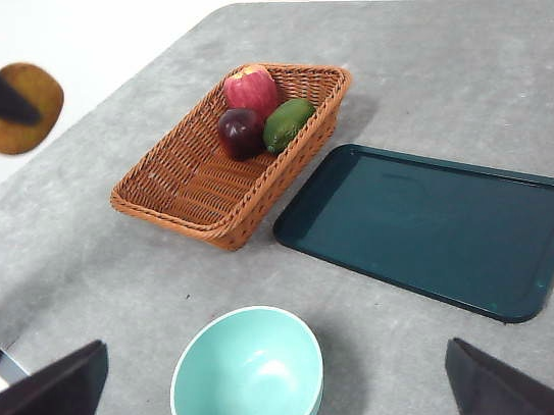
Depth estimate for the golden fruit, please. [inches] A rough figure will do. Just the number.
12

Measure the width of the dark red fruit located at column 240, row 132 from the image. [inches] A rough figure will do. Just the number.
2

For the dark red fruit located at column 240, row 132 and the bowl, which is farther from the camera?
dark red fruit

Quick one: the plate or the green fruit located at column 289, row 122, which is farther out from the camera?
green fruit

